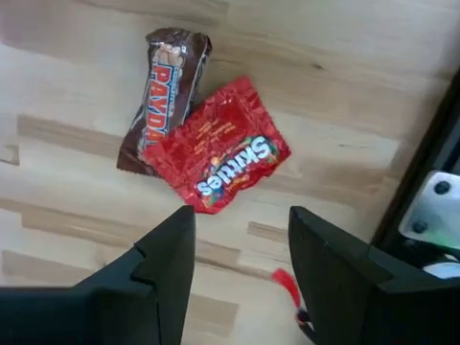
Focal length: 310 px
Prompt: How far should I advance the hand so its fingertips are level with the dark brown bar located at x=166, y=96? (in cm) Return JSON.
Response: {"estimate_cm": 9.2}

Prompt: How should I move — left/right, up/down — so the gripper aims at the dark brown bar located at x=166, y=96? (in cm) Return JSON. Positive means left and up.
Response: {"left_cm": 4.2, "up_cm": 3.2}

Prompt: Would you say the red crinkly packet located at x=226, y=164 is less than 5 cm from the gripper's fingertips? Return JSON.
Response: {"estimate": false}

